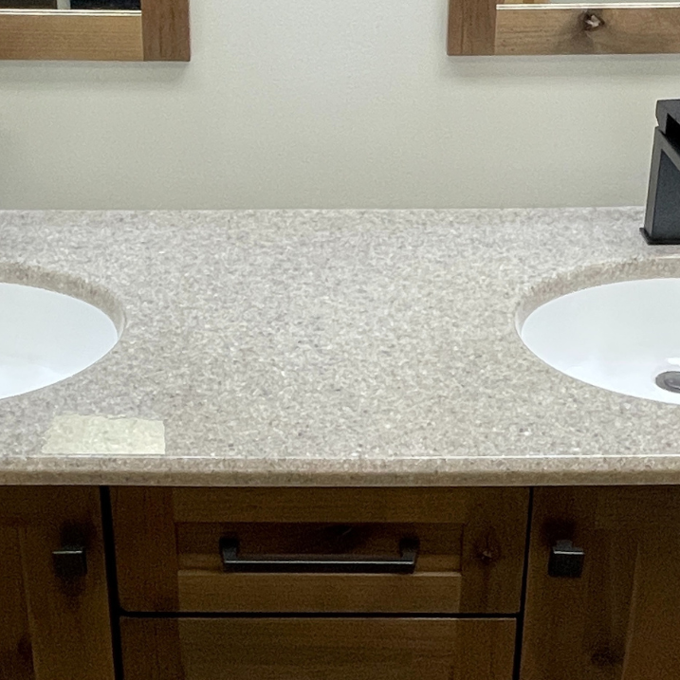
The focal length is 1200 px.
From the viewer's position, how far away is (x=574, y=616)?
1.13 meters

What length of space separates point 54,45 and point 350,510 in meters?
0.69

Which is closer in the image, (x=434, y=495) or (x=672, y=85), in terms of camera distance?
(x=434, y=495)

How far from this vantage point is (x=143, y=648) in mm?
1140

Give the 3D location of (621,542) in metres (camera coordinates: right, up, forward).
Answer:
(0.25, -0.18, 1.09)

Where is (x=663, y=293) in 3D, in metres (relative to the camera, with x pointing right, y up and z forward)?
(0.38, 0.06, 1.42)

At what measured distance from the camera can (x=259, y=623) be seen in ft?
3.71

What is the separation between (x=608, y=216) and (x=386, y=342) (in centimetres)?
44

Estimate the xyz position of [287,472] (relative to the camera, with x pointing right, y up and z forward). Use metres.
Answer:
(-0.04, -0.11, 1.02)

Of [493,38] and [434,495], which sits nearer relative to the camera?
[434,495]

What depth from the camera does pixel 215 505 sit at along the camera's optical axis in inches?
42.4

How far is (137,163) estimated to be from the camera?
150cm

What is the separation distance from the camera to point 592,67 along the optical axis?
1457 millimetres

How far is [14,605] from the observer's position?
3.65 feet

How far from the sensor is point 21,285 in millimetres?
1379

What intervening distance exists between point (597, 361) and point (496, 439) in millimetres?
394

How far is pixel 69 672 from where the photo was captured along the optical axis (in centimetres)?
114

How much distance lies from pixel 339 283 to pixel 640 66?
18.4 inches

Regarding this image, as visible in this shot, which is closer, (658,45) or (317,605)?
(317,605)

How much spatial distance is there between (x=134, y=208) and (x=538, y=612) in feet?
2.40

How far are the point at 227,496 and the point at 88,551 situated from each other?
0.44 ft
